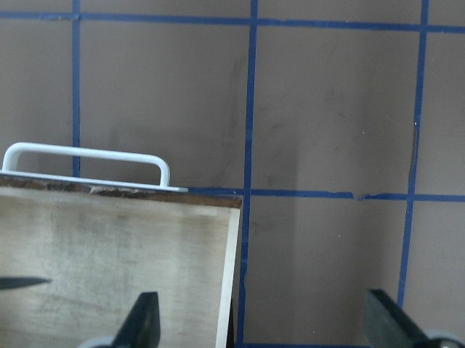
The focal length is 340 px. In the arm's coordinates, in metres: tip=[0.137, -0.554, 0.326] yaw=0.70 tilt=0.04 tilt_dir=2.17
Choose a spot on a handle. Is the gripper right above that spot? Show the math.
Handle: at (17, 148)
Spot straight below the gripper: (242, 201)
Gap right in the picture: about -0.228 m
Gap up in the picture: about 0.078 m
Picture right, in the arm's axes = (cos(yaw), sin(yaw)) = (cos(0.70), sin(0.70)) = (0.765, 0.644)
Picture up, in the arm's axes = (-sin(yaw), cos(yaw)) = (-0.644, 0.765)
Move = gap right * picture right + gap up * picture up = -0.228 * (0.765, 0.644) + 0.078 * (-0.644, 0.765) = (-0.225, -0.087) m
New position = tip + move = (0.137, -0.554) + (-0.225, -0.087) = (-0.088, -0.641) m
Length of the move = sqrt((-0.225)^2 + (-0.087)^2) = 0.241 m
Lined up (within 0.02 m)? 0.241 >= 0.02, so no
